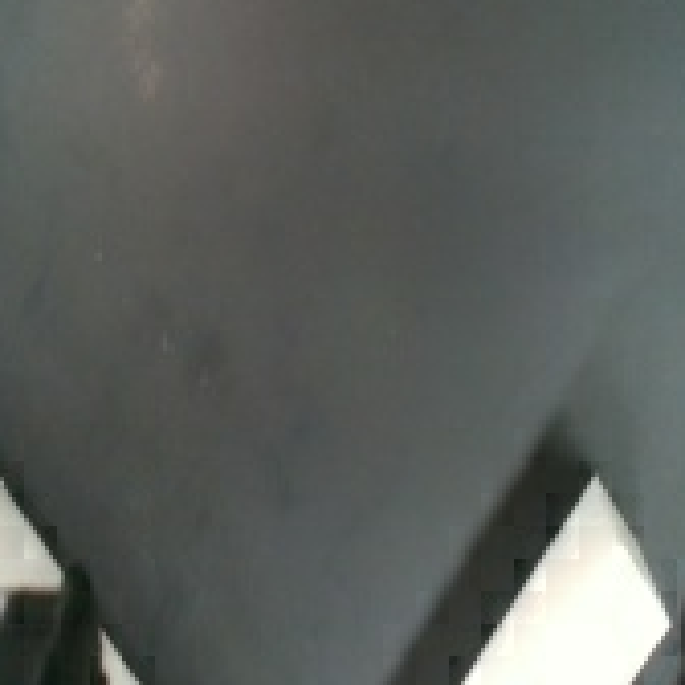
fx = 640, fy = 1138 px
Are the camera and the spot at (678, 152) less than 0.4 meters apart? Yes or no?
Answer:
yes
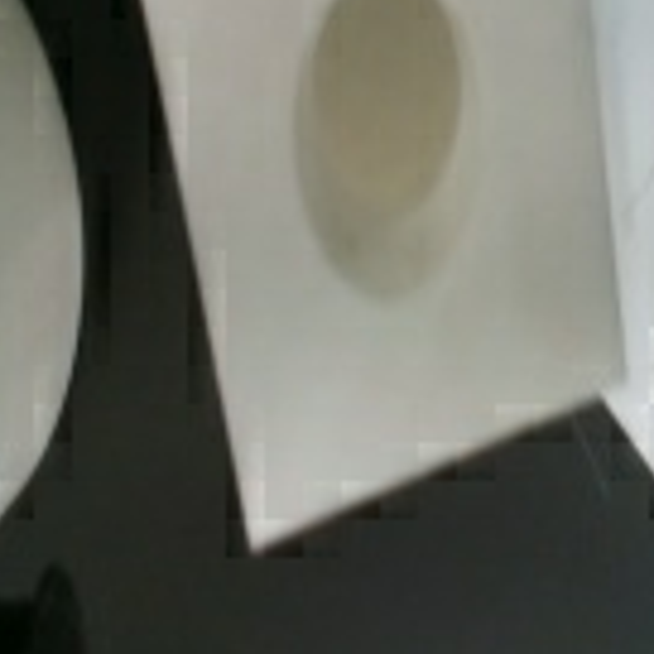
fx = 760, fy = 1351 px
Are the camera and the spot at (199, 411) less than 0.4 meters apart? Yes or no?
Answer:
yes
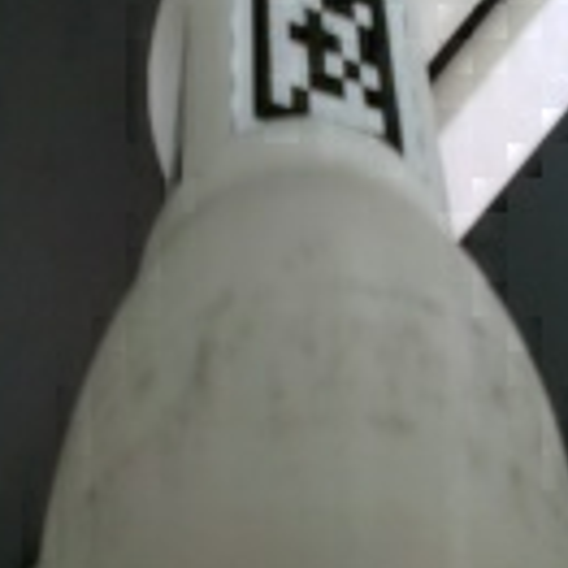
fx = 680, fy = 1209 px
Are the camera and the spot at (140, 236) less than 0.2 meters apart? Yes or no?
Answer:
no
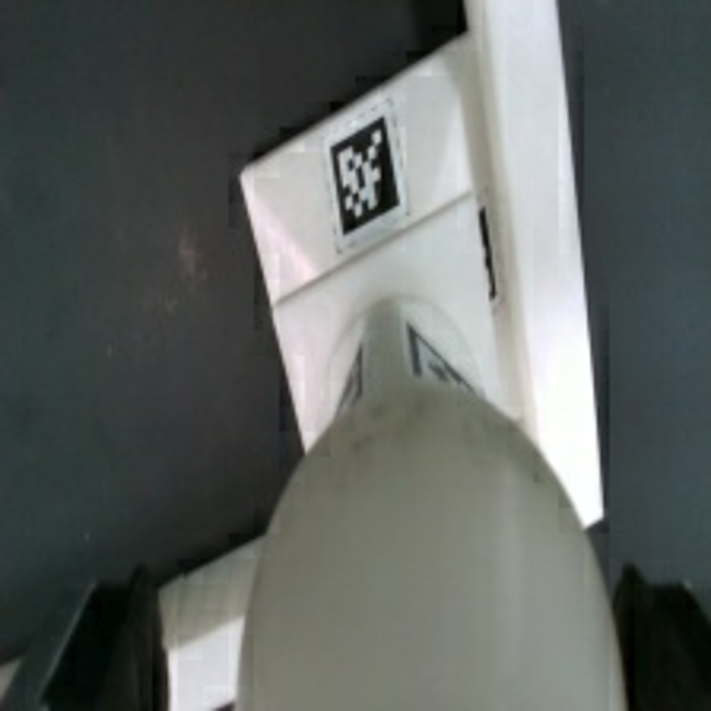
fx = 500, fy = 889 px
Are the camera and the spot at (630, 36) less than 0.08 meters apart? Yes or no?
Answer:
no
